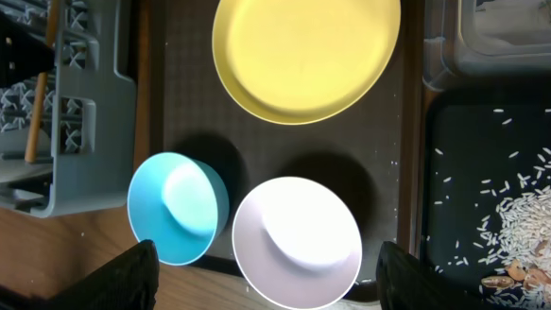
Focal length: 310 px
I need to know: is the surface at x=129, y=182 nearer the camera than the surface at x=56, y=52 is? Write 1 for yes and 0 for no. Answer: 0
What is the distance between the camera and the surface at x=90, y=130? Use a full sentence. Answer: In camera coordinates, the surface at x=90, y=130 has a depth of 34.8 cm.
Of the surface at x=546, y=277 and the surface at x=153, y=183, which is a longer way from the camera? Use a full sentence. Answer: Seen from the camera, of the surface at x=546, y=277 and the surface at x=153, y=183 the further one is the surface at x=153, y=183.
